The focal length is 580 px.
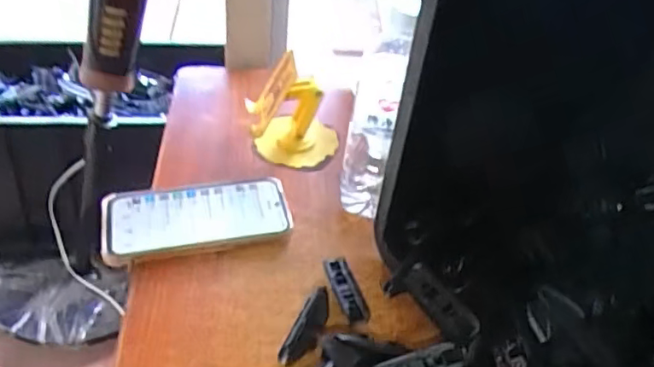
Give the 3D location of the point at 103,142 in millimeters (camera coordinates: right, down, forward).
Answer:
(-368, -67, 952)

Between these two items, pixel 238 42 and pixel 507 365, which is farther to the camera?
pixel 238 42

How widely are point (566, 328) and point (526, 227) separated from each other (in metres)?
0.112

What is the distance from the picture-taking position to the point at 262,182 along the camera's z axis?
57.1 cm

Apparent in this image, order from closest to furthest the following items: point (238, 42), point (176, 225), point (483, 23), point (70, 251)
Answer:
point (483, 23) < point (176, 225) < point (238, 42) < point (70, 251)

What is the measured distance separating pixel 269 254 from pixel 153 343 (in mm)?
128

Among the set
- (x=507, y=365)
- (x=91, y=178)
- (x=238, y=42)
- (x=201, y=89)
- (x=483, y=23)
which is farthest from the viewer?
(x=91, y=178)

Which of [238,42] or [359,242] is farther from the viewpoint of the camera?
[238,42]

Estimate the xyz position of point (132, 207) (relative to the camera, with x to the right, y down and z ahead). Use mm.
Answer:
(-183, 23, 543)

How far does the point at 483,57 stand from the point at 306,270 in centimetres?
25.2

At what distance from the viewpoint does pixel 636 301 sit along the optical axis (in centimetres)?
46.0

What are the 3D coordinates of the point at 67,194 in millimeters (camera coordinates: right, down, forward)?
(-489, 20, 1086)

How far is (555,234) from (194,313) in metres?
0.316

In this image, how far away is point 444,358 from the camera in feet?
1.395

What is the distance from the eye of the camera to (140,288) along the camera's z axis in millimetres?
487

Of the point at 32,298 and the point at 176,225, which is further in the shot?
the point at 32,298

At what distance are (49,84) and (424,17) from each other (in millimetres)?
1117

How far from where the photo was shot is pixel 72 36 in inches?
46.07

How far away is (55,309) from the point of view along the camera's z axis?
1.068m

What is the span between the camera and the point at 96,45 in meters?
0.760

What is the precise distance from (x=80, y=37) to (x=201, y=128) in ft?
2.162

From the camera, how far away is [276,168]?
0.615 meters

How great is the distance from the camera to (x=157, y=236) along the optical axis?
519 millimetres
